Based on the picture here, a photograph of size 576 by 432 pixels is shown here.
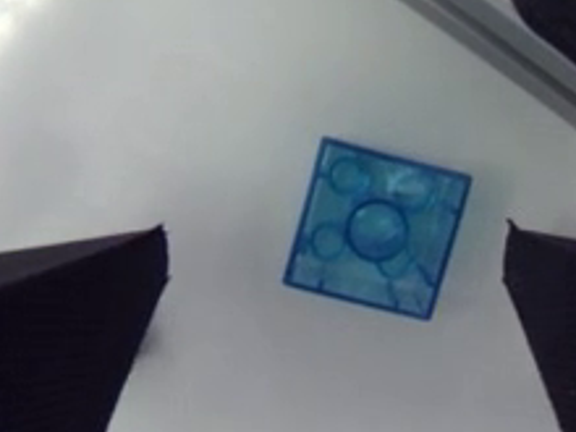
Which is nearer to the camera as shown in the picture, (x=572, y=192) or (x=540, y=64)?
(x=540, y=64)

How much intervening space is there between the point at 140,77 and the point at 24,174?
1.63 inches

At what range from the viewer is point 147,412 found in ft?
0.503

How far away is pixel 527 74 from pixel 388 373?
0.081 m

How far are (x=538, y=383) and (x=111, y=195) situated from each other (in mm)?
121

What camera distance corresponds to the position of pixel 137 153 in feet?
0.468

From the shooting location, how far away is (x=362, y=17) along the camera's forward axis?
0.134 m

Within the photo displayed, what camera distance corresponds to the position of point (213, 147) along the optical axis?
141 millimetres

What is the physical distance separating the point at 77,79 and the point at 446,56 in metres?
0.092

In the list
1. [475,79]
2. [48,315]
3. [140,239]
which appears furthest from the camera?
[475,79]

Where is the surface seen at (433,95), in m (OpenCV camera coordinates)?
(0.035, -0.028, 0.136)

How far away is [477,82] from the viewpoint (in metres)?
0.135

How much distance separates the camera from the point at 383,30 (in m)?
0.134

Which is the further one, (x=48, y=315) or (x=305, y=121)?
(x=305, y=121)

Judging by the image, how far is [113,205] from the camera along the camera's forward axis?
145 millimetres

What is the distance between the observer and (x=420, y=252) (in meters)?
0.120

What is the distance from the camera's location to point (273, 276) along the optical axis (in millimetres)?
145

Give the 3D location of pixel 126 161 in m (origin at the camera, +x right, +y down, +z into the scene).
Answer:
(-0.040, -0.013, 0.143)

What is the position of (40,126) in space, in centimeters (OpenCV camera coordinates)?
(-6.4, -2.1, 14.4)

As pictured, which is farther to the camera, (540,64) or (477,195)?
(477,195)

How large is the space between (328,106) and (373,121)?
0.037 ft

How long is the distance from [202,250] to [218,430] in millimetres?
50

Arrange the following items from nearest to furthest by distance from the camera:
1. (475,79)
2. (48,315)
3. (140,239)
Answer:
(48,315) < (140,239) < (475,79)
